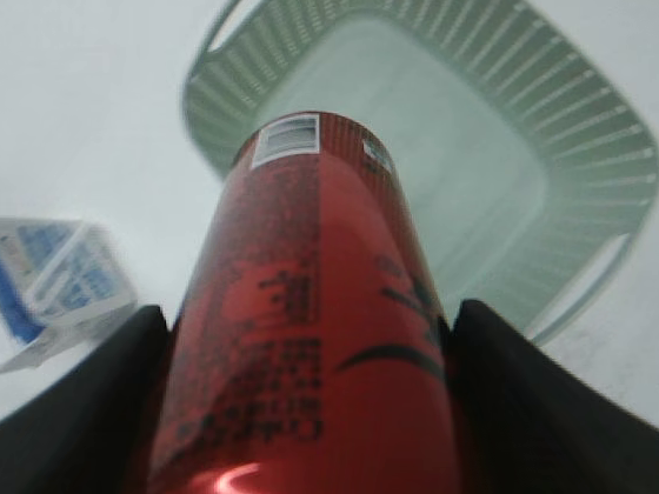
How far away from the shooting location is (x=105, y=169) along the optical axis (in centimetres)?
36.2

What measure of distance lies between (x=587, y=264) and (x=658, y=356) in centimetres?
10.6

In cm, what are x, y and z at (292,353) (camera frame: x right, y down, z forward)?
(-0.5, 1.5, 8.0)

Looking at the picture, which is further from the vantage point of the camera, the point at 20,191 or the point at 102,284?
the point at 20,191

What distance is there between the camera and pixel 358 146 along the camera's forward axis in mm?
138

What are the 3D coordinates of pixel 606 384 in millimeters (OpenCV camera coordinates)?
(160, 79, 341)

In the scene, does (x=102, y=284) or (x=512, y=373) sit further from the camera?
(x=102, y=284)

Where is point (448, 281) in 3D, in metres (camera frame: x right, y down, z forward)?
(0.071, 0.021, 0.346)

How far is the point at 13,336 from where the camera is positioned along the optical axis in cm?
25.8

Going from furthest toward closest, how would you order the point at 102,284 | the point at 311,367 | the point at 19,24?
1. the point at 19,24
2. the point at 102,284
3. the point at 311,367

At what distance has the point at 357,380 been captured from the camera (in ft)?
0.255

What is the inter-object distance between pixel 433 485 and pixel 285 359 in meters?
0.024

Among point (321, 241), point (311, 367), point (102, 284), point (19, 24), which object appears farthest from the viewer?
point (19, 24)

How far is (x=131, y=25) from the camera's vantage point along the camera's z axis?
359mm

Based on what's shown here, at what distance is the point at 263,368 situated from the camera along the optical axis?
0.258 ft

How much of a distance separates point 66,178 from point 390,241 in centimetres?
31.4

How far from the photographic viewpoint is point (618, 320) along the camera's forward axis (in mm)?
340

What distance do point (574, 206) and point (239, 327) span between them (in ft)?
0.912

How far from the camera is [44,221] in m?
0.319

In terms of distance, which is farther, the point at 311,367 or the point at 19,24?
the point at 19,24

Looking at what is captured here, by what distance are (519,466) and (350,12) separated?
1.006 ft

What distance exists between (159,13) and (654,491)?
0.370m

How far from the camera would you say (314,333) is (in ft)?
0.272
